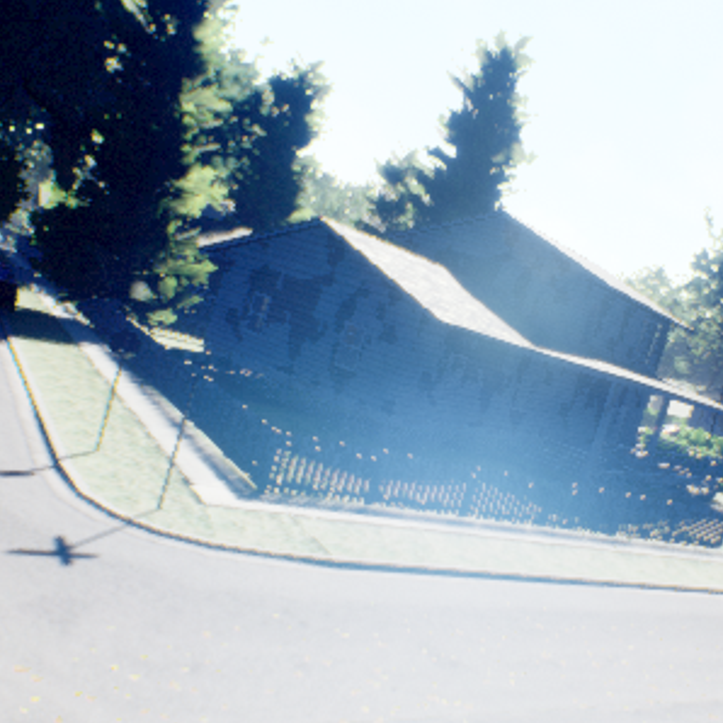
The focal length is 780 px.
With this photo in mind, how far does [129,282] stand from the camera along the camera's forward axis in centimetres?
3324

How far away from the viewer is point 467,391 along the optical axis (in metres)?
27.9

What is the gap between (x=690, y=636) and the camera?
13434mm

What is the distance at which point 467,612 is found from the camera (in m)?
12.0

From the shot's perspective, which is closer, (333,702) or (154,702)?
(154,702)

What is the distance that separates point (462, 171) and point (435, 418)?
3219 cm

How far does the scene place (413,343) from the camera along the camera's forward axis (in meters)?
25.2

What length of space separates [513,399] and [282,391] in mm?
8855

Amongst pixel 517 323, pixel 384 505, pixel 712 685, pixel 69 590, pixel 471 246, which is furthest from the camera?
pixel 471 246

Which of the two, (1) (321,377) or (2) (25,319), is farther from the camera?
(2) (25,319)

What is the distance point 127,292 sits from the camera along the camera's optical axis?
3353 cm

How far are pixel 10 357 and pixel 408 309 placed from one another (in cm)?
1132

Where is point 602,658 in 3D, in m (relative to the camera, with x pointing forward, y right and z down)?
(11.34, 3.75, 4.58)

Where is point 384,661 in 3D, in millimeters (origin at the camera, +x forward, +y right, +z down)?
(9601, 346, 3719)

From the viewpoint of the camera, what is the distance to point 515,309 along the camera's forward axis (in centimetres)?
3435

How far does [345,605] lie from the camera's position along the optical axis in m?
11.1

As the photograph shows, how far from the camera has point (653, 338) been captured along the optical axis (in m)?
38.6

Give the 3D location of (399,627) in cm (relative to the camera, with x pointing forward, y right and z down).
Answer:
(1079, 59, 371)

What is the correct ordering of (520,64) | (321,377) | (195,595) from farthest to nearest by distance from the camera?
(520,64) > (321,377) > (195,595)

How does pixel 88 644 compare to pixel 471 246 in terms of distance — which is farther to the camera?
pixel 471 246

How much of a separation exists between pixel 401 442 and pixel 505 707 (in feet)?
59.1

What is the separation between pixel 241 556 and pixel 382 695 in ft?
13.0

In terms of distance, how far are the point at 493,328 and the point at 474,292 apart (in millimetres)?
5148
